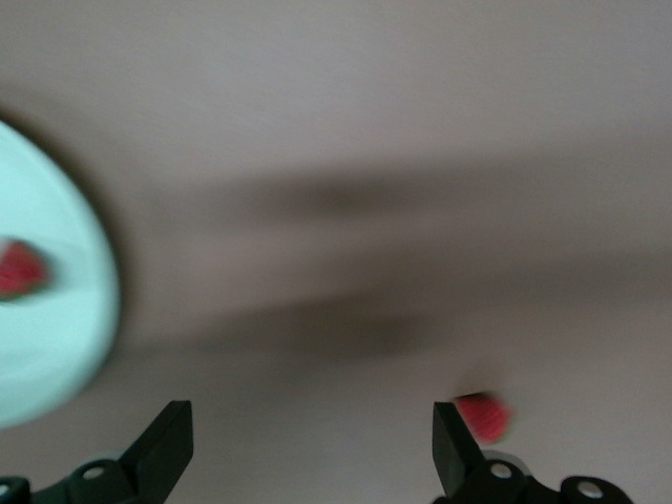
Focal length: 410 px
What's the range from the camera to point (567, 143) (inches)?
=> 9.7
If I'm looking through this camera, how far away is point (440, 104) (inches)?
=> 9.2
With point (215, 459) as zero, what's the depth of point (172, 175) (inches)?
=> -2.2
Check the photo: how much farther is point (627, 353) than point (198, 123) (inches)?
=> 2.6
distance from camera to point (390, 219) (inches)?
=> 9.9
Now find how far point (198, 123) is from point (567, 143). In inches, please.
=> 8.6
